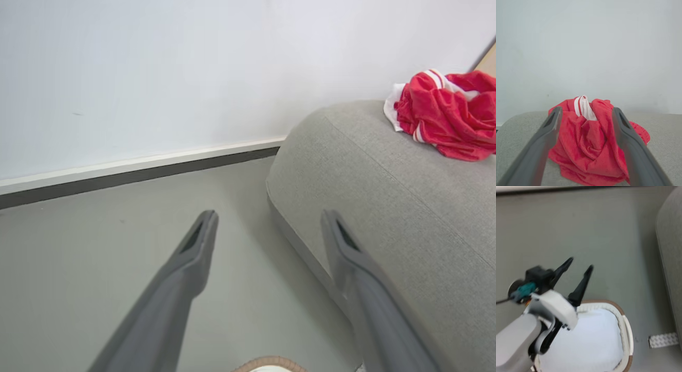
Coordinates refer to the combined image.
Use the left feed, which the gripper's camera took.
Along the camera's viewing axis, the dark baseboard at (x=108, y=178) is 24.3 inches out.
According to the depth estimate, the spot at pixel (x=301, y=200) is 19.8 inches from the camera.
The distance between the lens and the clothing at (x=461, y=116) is 15.2 inches.
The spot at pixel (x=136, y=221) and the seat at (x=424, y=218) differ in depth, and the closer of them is the seat at (x=424, y=218).
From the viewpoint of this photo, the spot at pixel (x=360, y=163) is 16.2 inches away.
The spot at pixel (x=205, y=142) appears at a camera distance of 27.8 inches.
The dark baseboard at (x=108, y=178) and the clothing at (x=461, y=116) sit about 28.0 inches from each other.
